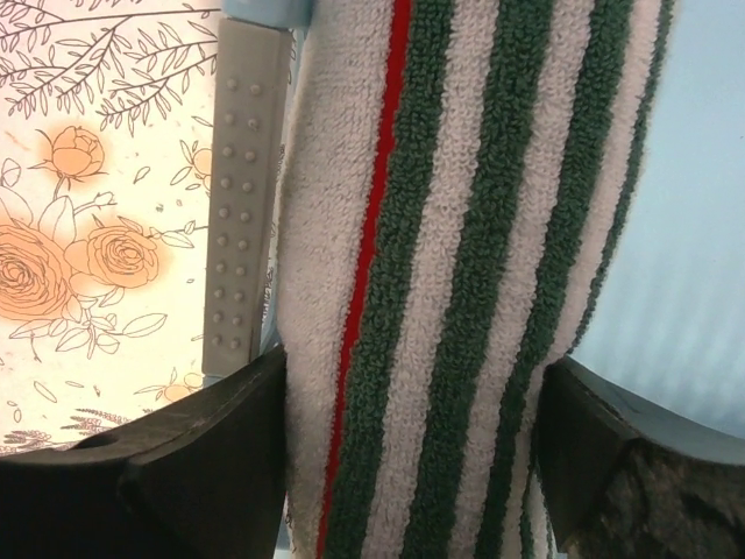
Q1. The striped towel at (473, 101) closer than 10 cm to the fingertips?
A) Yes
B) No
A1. A)

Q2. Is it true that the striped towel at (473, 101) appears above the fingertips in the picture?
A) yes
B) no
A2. A)

